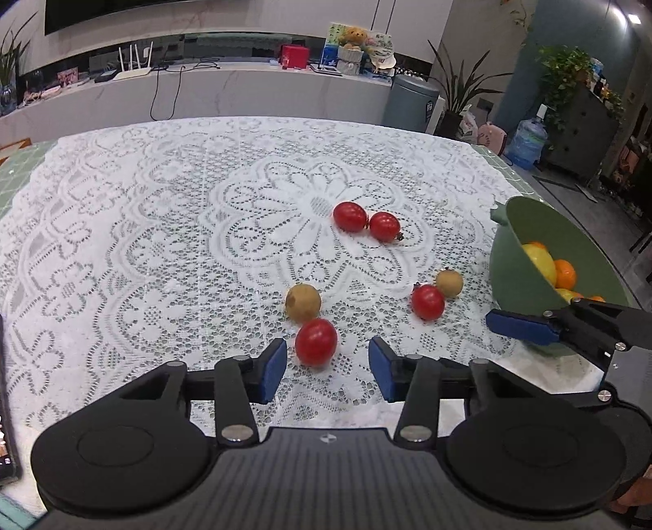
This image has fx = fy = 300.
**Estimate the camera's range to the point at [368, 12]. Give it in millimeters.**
1269

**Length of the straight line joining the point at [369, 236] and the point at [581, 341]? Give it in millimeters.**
228

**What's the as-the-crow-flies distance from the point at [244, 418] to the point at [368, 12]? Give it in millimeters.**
1969

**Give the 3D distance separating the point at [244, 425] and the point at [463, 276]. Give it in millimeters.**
293

